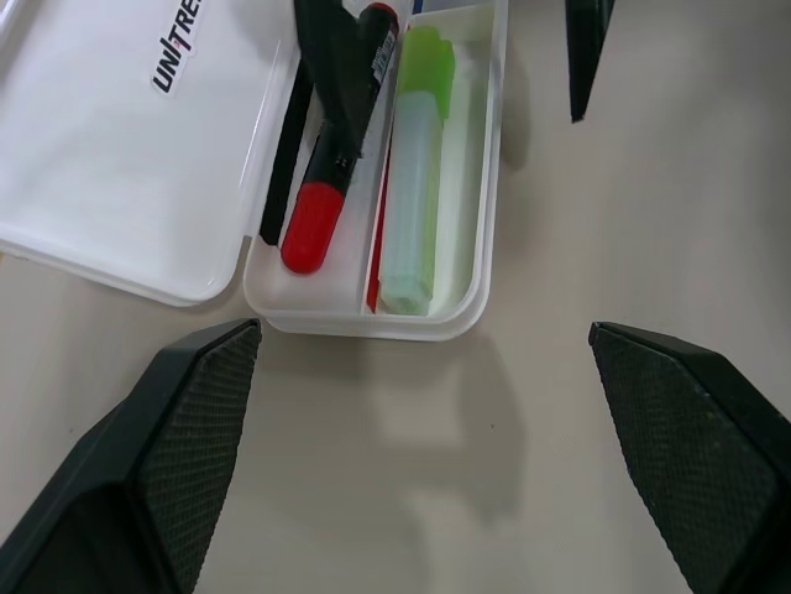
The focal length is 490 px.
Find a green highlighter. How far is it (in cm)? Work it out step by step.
Pixel: (427, 71)
Edges: (390, 168), (439, 173)
Apparent span = sqrt((439 - 390)**2 + (173 - 168)**2) = 49 px
Physical span ~ 1.7 cm
Distance = focal length * physical span / apparent span = 490 * 1.7 / 49 = 17.0 cm
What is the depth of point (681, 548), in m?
0.07
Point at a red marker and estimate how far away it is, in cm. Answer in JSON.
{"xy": [330, 167], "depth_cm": 16.6}
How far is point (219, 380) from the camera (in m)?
0.08
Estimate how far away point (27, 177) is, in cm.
12.2
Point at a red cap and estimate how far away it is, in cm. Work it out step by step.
Pixel: (319, 203)
Edges: (296, 273), (326, 184)
Apparent span = sqrt((326 - 296)**2 + (273 - 184)**2) = 94 px
Physical span ~ 3.2 cm
Distance = focal length * physical span / apparent span = 490 * 3.2 / 94 = 16.7 cm
